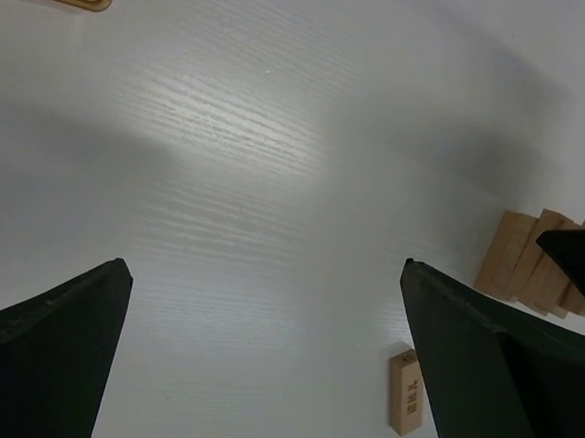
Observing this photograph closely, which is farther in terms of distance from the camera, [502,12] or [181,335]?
[502,12]

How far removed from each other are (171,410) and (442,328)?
9.23 inches

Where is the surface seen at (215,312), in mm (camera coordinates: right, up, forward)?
(-49, -58, 287)

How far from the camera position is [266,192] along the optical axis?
280 mm

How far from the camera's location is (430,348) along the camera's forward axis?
0.120 meters

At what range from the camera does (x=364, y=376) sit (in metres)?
0.372

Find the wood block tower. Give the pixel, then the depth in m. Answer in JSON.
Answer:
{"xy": [531, 266], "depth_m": 0.369}

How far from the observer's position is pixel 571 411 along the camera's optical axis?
0.063 meters

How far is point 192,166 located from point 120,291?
123 mm

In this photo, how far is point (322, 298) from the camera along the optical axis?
32.6cm

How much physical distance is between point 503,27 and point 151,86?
25.7 cm

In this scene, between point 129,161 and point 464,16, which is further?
point 464,16

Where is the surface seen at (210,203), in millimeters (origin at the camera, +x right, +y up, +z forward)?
(-47, 9, 264)

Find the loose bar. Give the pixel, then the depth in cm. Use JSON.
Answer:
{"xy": [407, 392], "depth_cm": 38.5}

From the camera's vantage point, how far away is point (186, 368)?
0.950ft

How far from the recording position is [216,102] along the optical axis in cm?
24.8

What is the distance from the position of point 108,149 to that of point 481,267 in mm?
320

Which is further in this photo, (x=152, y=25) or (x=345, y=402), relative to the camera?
(x=345, y=402)

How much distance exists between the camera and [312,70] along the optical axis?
27.1 cm
